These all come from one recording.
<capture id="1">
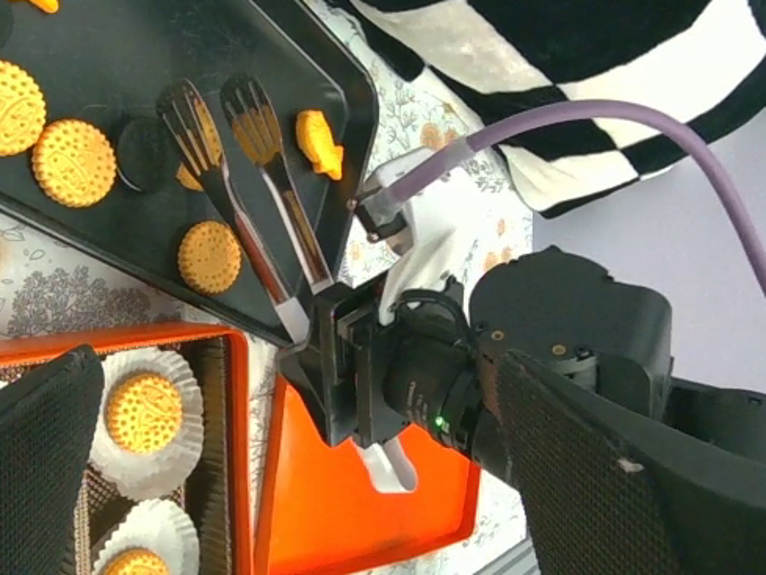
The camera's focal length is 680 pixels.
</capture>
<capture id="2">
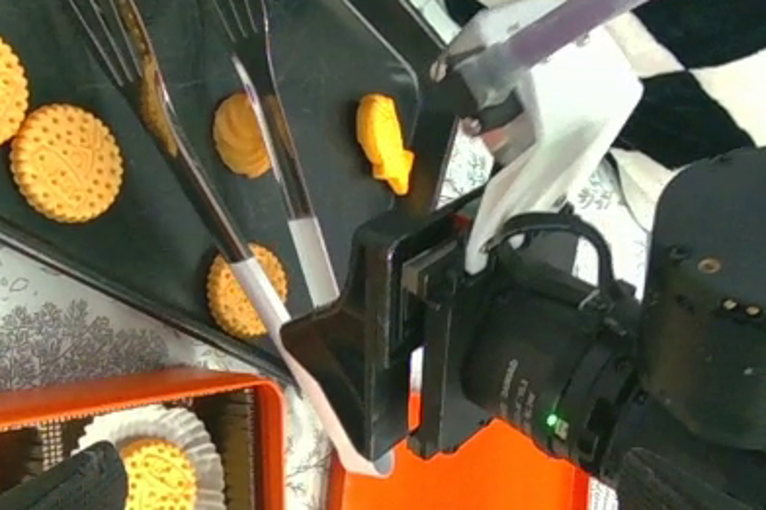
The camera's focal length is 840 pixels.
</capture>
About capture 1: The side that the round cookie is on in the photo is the left.
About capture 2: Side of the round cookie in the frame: left.
